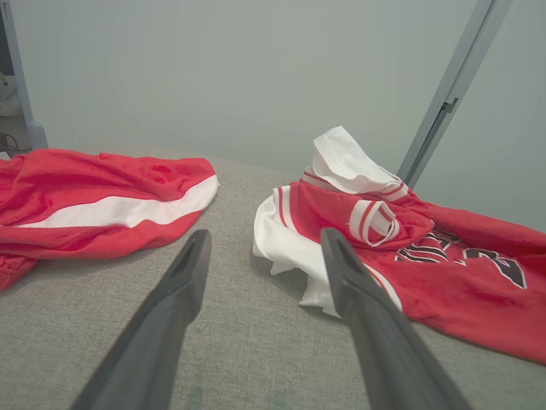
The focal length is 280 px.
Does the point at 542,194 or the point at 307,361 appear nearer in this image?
the point at 307,361

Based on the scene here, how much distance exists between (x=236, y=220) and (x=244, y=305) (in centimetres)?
9.9

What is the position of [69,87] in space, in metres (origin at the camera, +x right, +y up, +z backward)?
(-0.467, 0.267, -0.617)

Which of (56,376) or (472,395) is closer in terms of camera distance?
(56,376)

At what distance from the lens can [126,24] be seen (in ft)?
1.775

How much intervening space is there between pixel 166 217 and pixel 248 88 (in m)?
0.437

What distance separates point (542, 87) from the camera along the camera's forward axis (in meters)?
0.571

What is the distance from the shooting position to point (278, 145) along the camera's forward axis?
673 millimetres

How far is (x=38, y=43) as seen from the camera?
0.565m

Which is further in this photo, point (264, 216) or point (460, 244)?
point (460, 244)

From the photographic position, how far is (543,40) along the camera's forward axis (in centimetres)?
52.4

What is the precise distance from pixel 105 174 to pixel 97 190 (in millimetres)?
16

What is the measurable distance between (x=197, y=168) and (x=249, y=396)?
221mm

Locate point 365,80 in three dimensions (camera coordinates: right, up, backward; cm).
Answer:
(19.5, 26.2, -58.4)

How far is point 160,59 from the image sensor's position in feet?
1.889

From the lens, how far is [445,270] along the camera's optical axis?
23.2 cm

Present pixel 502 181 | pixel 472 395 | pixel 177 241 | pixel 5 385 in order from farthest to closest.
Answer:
1. pixel 502 181
2. pixel 177 241
3. pixel 472 395
4. pixel 5 385

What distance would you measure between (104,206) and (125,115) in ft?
1.697

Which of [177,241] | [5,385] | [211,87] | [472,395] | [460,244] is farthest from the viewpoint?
[211,87]

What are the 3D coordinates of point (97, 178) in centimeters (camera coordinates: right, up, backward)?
(-15.1, 2.3, -23.7)

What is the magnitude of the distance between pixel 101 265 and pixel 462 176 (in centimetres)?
78.8

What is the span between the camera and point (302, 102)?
24.15 inches

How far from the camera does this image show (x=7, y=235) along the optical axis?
16.4 centimetres
